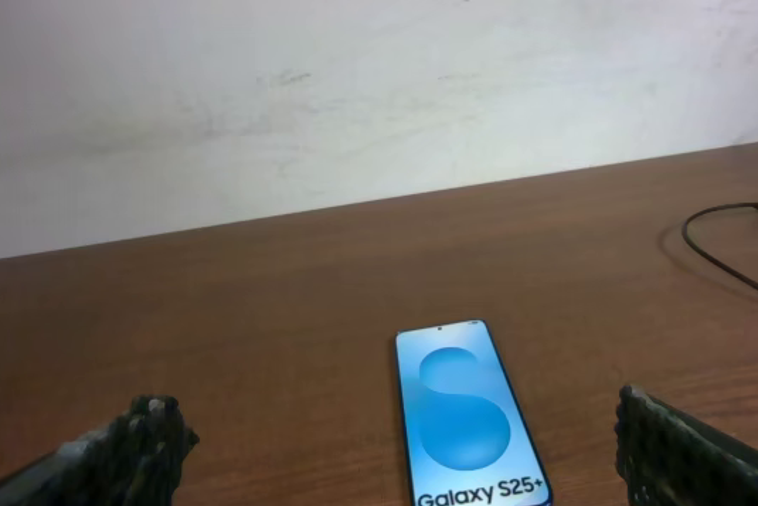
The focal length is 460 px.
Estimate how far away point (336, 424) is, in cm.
31.4
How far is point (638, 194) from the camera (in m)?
0.557
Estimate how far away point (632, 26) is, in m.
0.559
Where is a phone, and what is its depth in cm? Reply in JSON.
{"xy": [475, 465], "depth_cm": 26.8}
